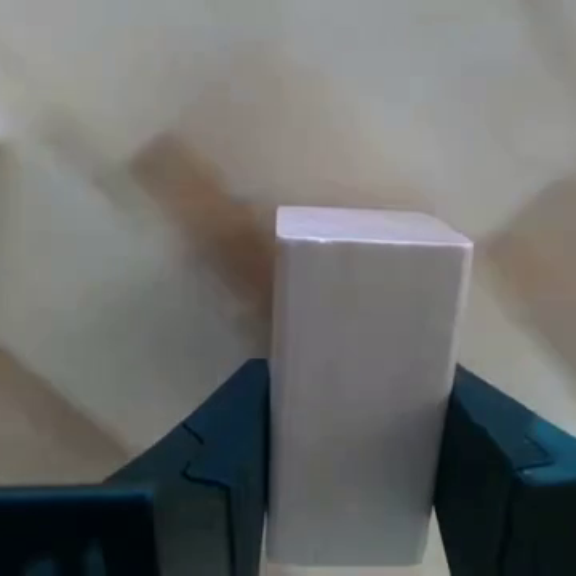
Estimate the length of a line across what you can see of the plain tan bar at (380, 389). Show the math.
Real size ≈ 2.9 cm
Endpoints: (271, 385), (448, 393)
Size in pixels = √((448 - 271)² + (393 - 385)²) = 177 px
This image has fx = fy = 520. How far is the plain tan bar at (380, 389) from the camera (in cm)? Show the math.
Depth = focal length · real size / size in pixels = 520 · 2.9 / 177 = 8.5 cm
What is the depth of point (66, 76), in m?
0.10
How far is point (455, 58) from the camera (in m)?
0.11
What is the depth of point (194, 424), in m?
0.07
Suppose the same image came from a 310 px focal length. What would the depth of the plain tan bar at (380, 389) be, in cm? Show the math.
Depth = focal length · real size / size in pixels = 310 · 2.9 / 177 = 5.1 cm
